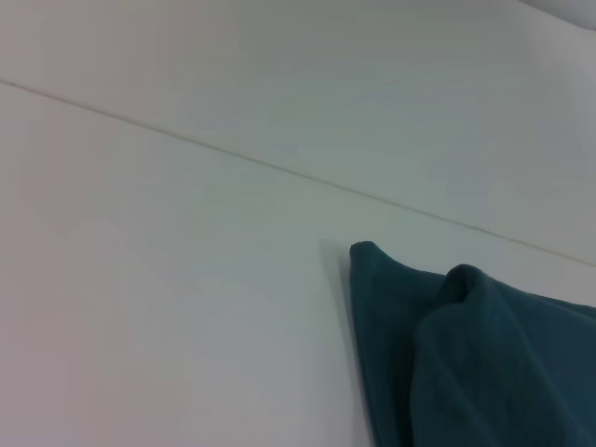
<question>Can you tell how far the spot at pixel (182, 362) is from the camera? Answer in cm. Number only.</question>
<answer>22.1</answer>
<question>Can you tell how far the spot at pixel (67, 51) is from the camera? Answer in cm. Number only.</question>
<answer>33.9</answer>
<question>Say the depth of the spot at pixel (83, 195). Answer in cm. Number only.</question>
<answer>26.3</answer>
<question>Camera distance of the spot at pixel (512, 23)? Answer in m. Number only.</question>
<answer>0.752</answer>
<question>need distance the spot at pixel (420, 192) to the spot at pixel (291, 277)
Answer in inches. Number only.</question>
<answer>5.4</answer>
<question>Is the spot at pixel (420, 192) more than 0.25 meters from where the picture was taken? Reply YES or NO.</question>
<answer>YES</answer>
